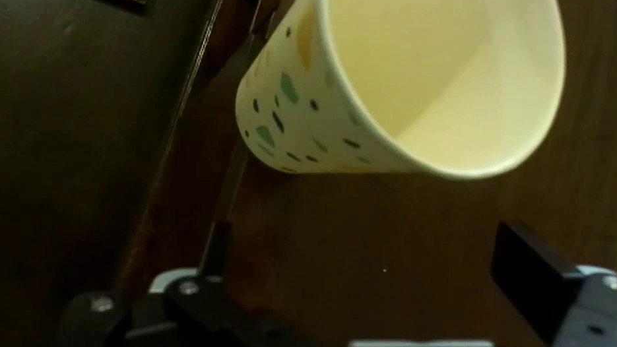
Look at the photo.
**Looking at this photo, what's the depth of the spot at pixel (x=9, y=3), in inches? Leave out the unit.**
16.5

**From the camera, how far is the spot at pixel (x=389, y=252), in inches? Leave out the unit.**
10.1

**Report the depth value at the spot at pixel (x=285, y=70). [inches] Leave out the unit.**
6.1

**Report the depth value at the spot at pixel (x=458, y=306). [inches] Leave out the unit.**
10.7

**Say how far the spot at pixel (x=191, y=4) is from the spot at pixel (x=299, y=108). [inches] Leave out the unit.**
15.5

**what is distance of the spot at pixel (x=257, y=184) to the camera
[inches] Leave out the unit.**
8.9

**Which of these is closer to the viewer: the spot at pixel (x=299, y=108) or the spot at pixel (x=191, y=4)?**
spot at pixel (x=299, y=108)

